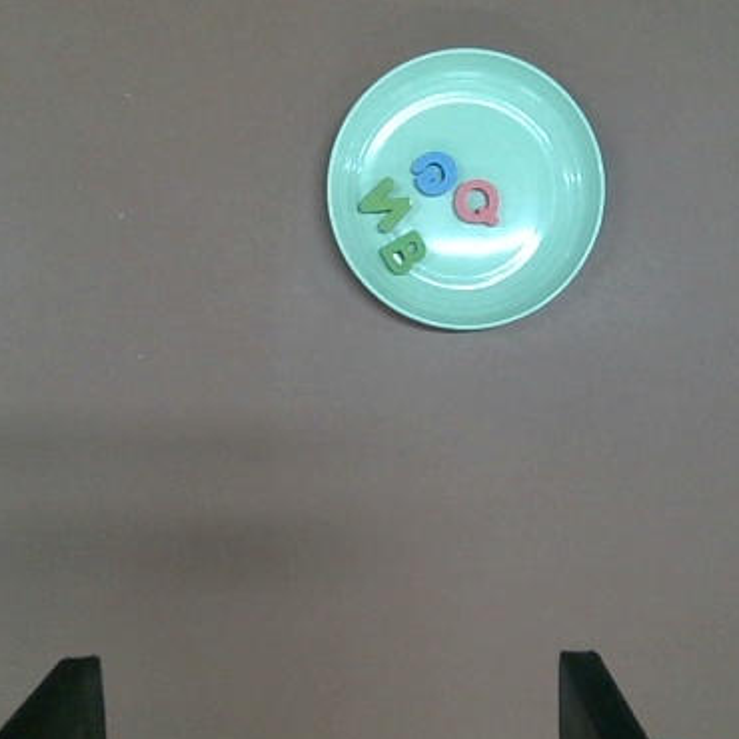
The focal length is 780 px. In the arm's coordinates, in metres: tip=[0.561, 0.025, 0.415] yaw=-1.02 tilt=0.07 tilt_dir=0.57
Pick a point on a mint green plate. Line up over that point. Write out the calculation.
Mint green plate: at (468, 260)
Spot straight below the gripper: (363, 440)
Offset right in the picture ≈ 0.079 m
Offset up in the picture ≈ 0.131 m
Picture right, in the arm's axes = (cos(yaw), sin(yaw)) = (cos(-1.02), sin(-1.02)) = (0.523, -0.852)
Picture up, in the arm's axes = (-sin(yaw), cos(yaw)) = (0.852, 0.523)
Move = offset right * picture right + offset up * picture up = 0.079 * (0.523, -0.852) + 0.131 * (0.852, 0.523) = (0.153, 0.001) m
Goal = tip + move = (0.561, 0.025) + (0.153, 0.001) = (0.714, 0.026) m
Distance to move = sqrt(0.153^2 + 0.001^2) = 0.153 m
Already lined up (within 0.02 m)? 0.153 >= 0.02, so no
